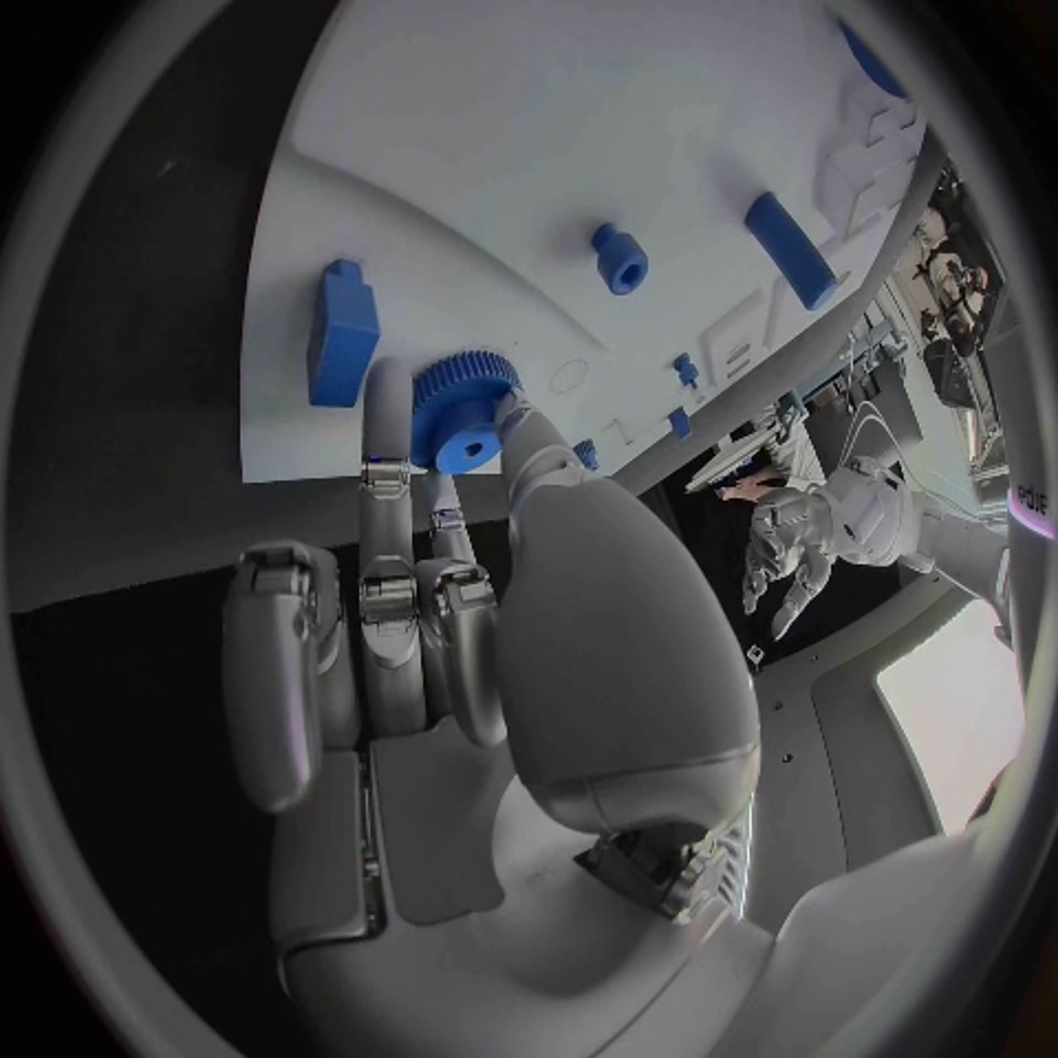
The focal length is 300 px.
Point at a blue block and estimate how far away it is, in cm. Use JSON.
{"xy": [340, 329], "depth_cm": 5.1}
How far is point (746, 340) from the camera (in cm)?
17.7
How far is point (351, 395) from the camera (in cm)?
6.8
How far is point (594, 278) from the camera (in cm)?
8.9
